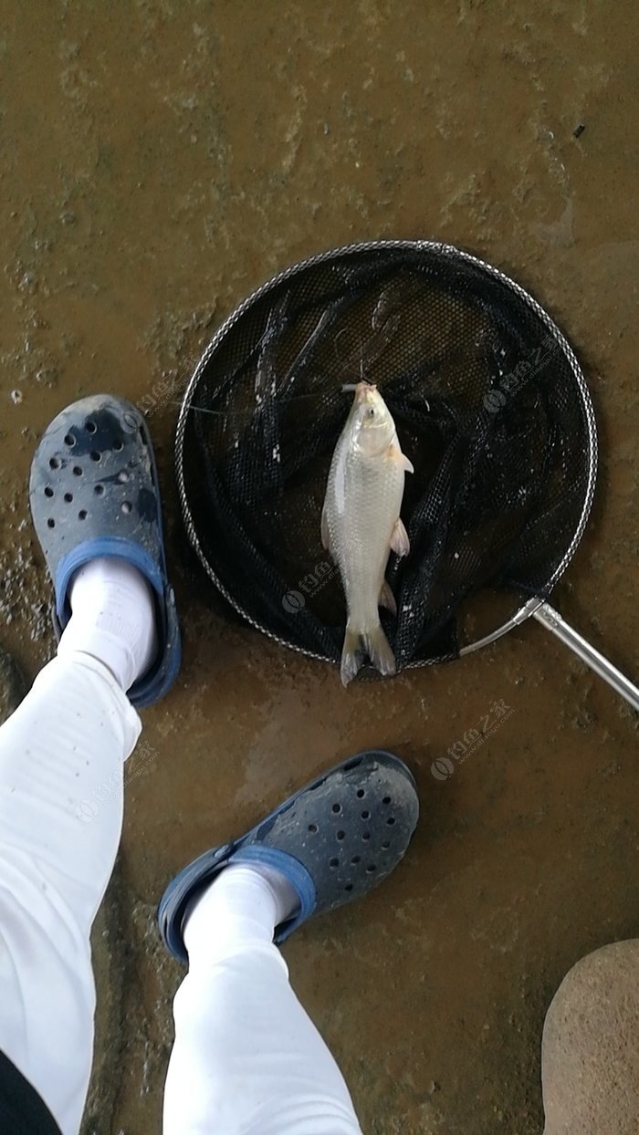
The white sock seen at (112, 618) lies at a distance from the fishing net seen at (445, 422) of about 13 inches.
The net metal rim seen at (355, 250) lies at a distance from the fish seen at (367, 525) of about 10 inches.
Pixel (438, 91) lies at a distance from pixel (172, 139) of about 10 inches.
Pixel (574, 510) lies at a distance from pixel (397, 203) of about 13 inches.
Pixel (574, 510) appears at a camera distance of 37 inches.
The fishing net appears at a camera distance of 36 inches.
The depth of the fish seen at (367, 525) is 35 inches.
